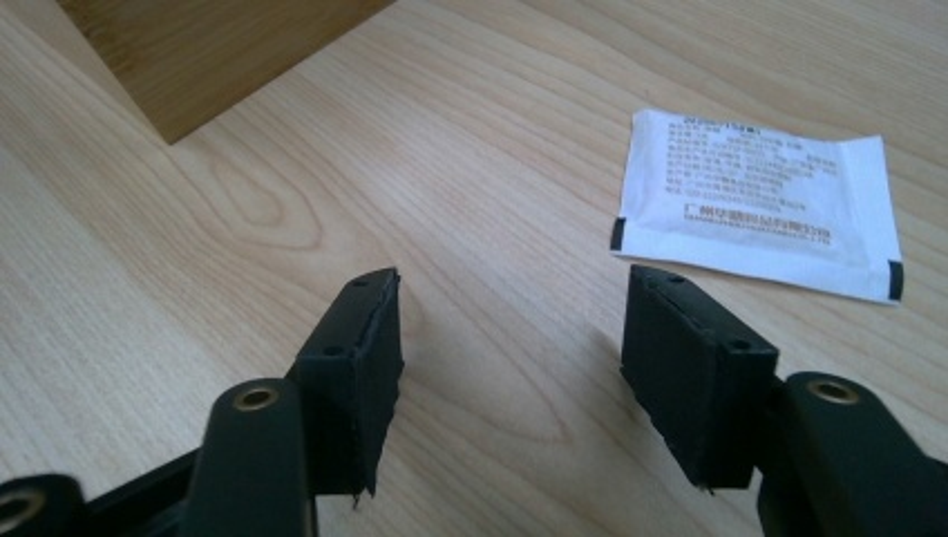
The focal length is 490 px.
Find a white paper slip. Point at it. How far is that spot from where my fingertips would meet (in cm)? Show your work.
Where the fingertips would meet: pixel (511, 296), depth ≈ 11.2 cm
White paper slip: pixel (754, 202), depth ≈ 12.3 cm
Ahead = object depth - fingertip depth = 12.3 - 11.2 = 1.1 cm
Right of the fingertips ≈ 6.3 cm
Down from the fingertips ≈ -2.3 cm
Total distance = √(ahead² + right² + down²) = √(1.1² + 6.3² + (-2.3)²) = 6.8 cm
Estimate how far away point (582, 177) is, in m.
0.135
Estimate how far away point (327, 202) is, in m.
0.131
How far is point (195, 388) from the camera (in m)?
0.106
